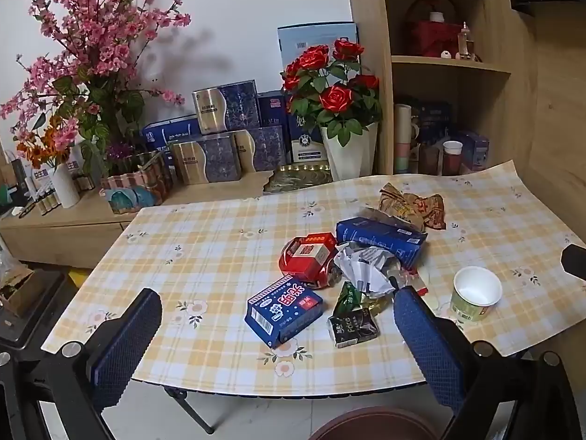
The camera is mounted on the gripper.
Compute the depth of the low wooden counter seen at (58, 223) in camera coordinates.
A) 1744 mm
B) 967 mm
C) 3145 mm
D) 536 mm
B
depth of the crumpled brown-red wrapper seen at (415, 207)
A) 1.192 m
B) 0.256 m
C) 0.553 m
C
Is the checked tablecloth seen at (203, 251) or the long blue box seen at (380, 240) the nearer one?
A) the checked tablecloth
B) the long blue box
B
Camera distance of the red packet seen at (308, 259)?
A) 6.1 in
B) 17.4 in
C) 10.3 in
B
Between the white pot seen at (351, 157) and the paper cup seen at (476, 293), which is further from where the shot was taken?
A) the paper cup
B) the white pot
B
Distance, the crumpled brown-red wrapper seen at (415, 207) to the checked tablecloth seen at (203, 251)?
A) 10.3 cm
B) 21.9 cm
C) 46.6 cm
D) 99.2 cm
C
